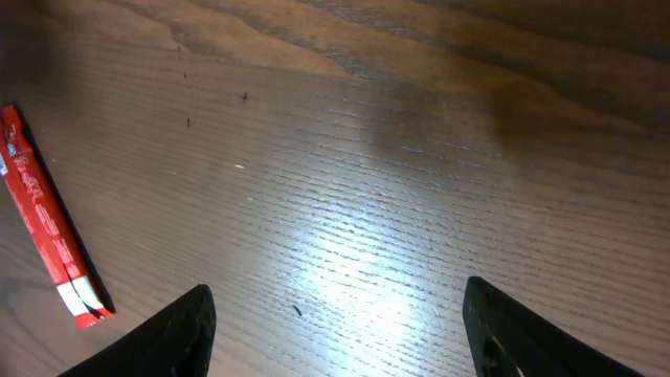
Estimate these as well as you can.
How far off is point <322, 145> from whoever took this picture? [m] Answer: Around 0.160 metres
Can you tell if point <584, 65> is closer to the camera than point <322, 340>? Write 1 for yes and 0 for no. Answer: 1
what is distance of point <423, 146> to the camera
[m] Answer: Around 0.146 metres
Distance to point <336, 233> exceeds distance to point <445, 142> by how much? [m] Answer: Around 0.025 metres
